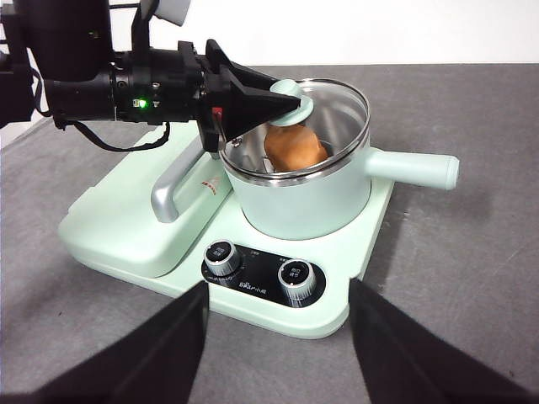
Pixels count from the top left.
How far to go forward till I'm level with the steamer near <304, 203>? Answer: 22.8 cm.
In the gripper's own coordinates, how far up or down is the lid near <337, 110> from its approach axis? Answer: Up 1.4 cm.
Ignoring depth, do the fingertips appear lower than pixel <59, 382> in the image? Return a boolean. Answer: False.
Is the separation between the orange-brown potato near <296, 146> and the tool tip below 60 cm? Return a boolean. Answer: True
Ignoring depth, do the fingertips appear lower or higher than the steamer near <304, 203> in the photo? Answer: Lower.
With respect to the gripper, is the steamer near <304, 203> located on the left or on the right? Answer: Right.
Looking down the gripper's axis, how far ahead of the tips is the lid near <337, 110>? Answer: 31.7 cm.
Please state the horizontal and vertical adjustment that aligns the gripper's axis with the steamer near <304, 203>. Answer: Right 2.6 cm and down 5.9 cm.
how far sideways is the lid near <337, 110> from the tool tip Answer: Right 6.6 cm.
